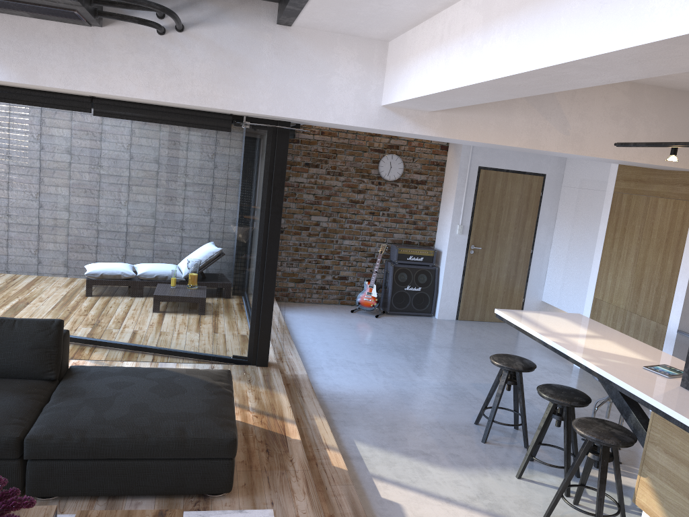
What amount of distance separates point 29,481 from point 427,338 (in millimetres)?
5036

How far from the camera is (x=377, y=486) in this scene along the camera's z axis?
3784 mm

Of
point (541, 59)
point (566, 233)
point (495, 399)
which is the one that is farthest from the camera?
point (566, 233)

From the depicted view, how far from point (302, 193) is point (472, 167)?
2292 millimetres

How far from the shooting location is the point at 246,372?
16.1 feet

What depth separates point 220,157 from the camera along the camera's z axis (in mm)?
4850

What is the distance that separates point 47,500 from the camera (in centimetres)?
293

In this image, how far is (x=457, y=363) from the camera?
643 centimetres

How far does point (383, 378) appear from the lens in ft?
18.7

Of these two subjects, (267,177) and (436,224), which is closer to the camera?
(267,177)

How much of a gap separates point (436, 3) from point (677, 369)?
2.74 meters

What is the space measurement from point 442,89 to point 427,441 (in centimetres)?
260

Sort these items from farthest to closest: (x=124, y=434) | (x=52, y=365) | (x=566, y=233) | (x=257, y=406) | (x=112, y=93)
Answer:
(x=566, y=233)
(x=257, y=406)
(x=112, y=93)
(x=52, y=365)
(x=124, y=434)

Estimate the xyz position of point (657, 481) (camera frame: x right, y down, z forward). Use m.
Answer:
(1.69, 1.15, 3.21)

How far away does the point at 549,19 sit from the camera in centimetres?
223

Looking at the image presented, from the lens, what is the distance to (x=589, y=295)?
6.66 meters

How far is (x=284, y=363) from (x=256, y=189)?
1.67m

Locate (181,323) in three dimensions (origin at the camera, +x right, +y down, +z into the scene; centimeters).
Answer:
(-140, 48, 511)

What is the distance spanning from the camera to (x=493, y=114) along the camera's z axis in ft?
15.0

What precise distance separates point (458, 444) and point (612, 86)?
10.0 feet

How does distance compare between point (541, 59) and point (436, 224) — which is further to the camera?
point (436, 224)

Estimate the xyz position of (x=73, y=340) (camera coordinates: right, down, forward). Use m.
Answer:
(-2.36, 0.63, 5.20)
